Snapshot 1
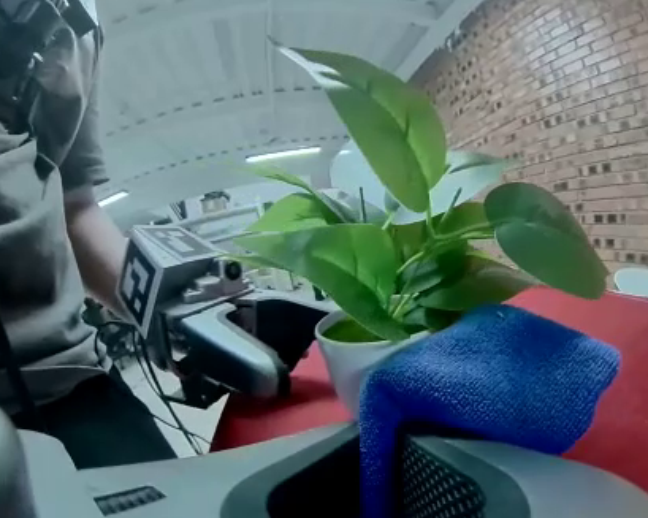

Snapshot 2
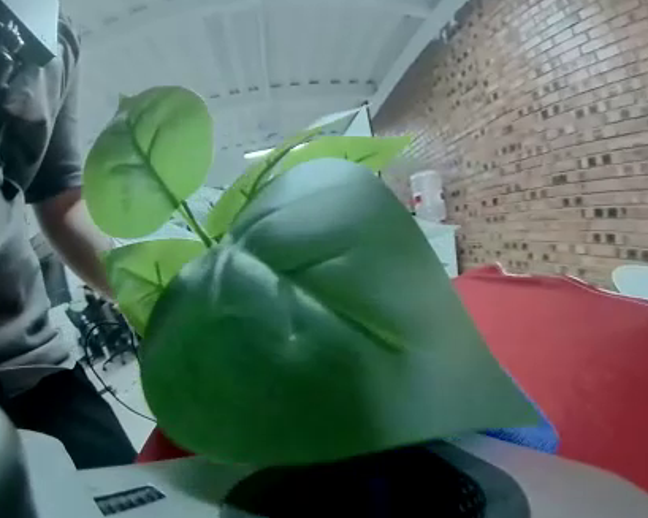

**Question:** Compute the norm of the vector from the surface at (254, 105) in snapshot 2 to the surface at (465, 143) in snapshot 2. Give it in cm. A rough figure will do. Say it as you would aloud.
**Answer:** two hundred ninety-five centimetres

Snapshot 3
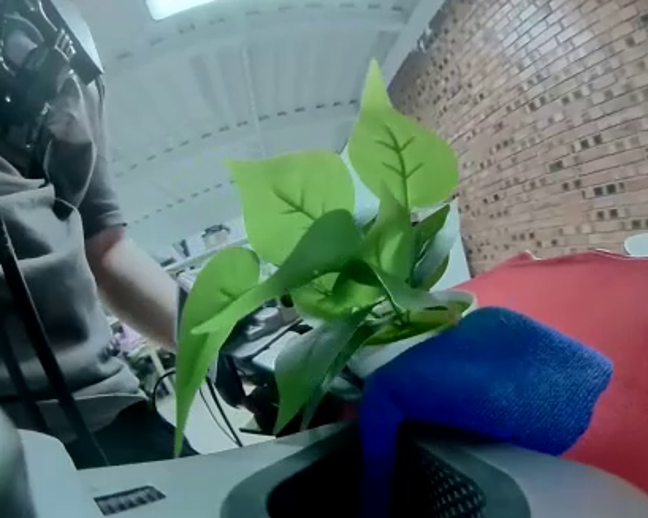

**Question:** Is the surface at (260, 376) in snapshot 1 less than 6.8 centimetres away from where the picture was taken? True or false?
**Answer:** false

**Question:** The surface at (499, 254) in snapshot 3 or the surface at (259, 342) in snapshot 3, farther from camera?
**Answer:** the surface at (499, 254) in snapshot 3

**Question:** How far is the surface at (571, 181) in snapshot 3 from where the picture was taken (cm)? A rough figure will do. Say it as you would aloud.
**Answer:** ninety centimetres

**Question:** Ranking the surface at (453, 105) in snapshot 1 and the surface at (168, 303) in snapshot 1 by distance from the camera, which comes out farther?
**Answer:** the surface at (453, 105) in snapshot 1

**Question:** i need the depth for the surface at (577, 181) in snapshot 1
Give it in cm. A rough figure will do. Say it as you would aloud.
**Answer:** eighty-five centimetres

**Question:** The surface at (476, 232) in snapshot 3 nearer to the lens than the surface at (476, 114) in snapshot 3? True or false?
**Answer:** false

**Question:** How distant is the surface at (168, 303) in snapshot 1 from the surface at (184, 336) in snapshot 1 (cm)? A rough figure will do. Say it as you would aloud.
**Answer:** four centimetres

